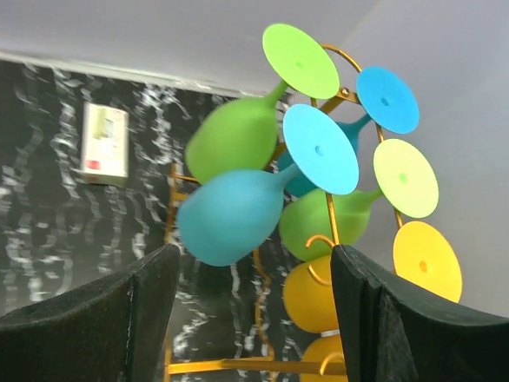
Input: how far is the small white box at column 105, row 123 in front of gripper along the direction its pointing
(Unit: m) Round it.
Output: The small white box at column 105, row 123 is 0.34 m ahead.
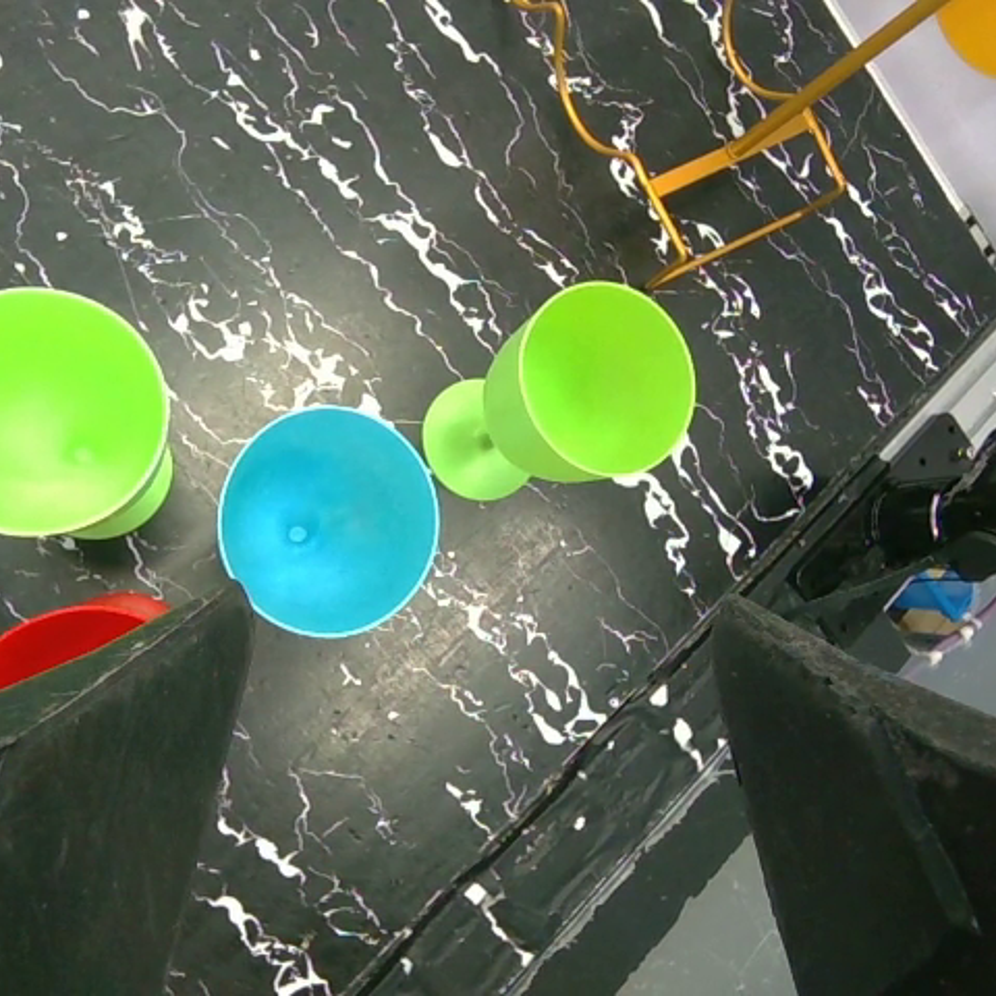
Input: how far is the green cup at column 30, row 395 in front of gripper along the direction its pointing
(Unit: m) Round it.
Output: The green cup at column 30, row 395 is 0.15 m ahead.
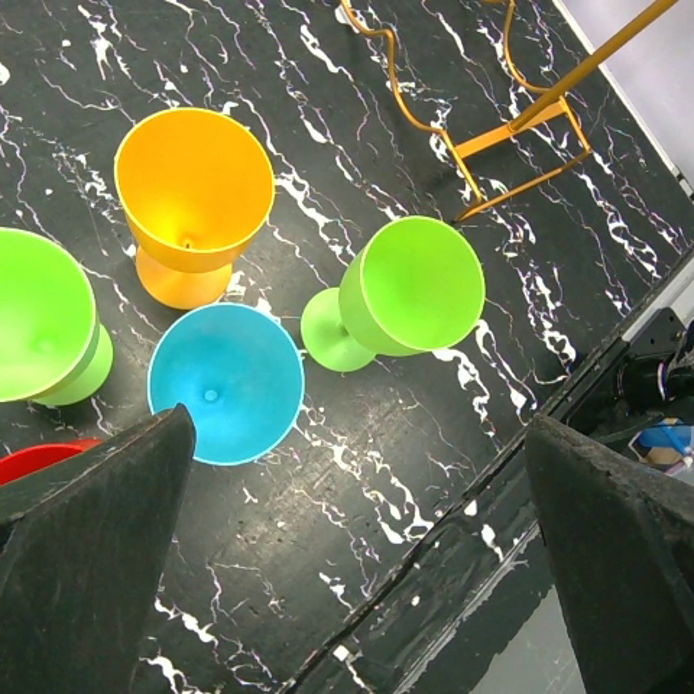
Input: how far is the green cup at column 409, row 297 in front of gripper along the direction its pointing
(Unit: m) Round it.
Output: The green cup at column 409, row 297 is 0.21 m ahead.
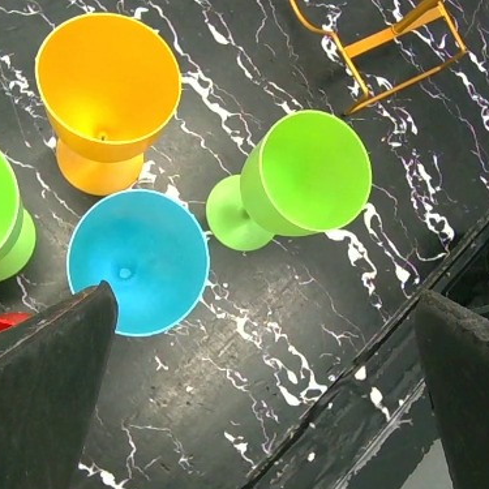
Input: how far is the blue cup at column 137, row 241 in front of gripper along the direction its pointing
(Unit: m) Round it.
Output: The blue cup at column 137, row 241 is 0.15 m ahead.
